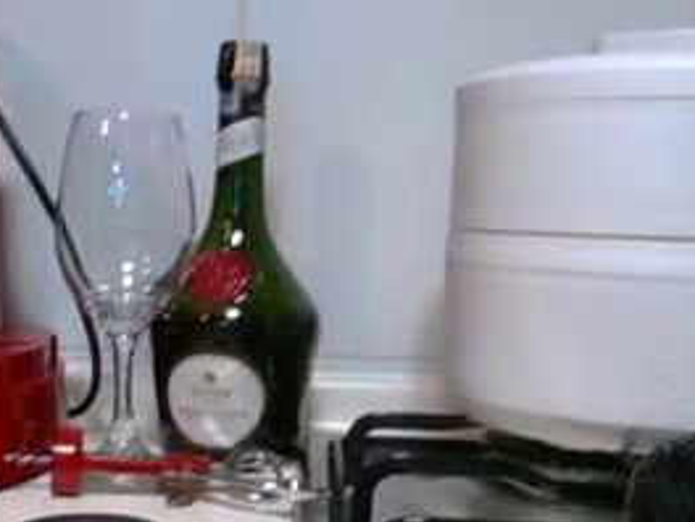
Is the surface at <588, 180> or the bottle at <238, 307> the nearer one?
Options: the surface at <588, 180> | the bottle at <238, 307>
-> the surface at <588, 180>
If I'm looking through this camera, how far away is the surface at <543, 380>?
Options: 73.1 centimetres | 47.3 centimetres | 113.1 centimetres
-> 47.3 centimetres
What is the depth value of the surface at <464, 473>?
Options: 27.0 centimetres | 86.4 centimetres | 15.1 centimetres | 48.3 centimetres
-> 48.3 centimetres
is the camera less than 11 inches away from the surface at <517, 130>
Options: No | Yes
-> No
